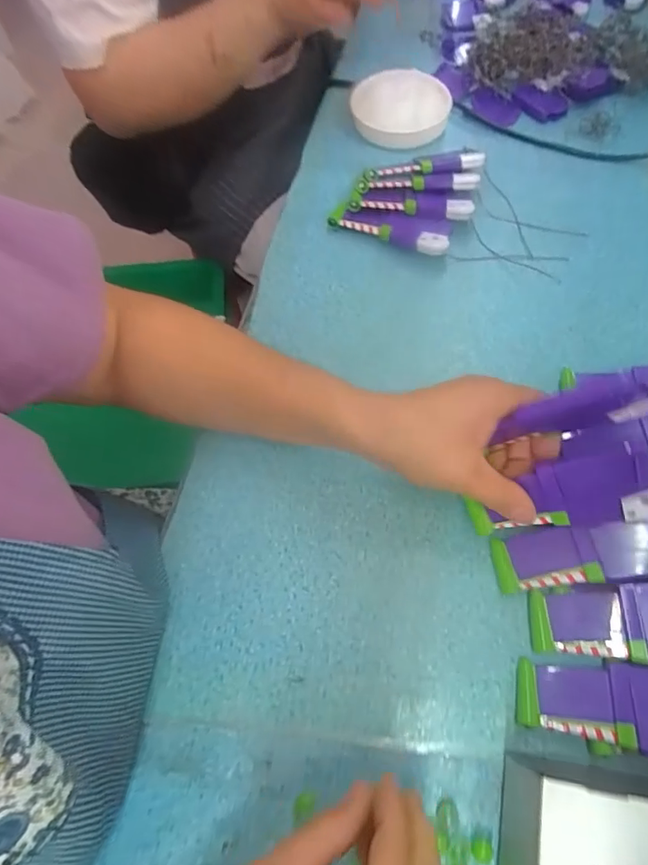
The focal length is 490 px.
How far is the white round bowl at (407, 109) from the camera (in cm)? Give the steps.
Endpoints: (349, 108), (452, 108)
Physical size ≈ 11.3 cm
Apparent size = 452 − 349 = 103 px
Distance from the camera = focal length × physical size ÷ apparent size = 490 × 11.3 ÷ 103 = 53.8 cm
